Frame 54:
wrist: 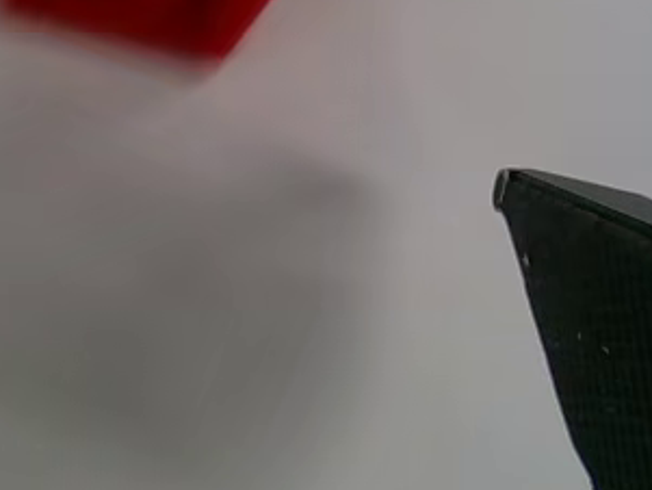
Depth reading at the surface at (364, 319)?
4.9 in.

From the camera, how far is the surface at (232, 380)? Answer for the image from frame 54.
4.6 in.

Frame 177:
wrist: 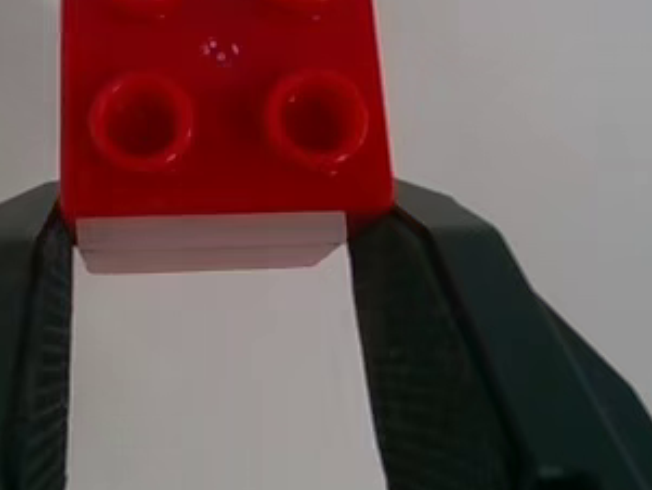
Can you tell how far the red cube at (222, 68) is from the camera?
3.3 in.

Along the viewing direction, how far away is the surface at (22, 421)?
2.4 in.

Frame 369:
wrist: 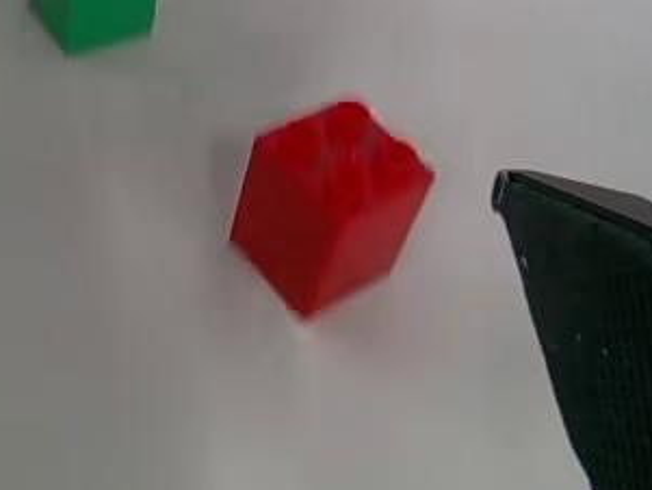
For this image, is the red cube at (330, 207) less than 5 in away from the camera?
No.

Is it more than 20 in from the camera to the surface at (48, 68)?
No.

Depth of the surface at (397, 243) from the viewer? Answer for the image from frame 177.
3.3 in.

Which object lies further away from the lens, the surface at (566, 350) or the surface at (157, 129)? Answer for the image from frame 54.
The surface at (157, 129).

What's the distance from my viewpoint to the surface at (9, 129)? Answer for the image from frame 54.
4.5 in.

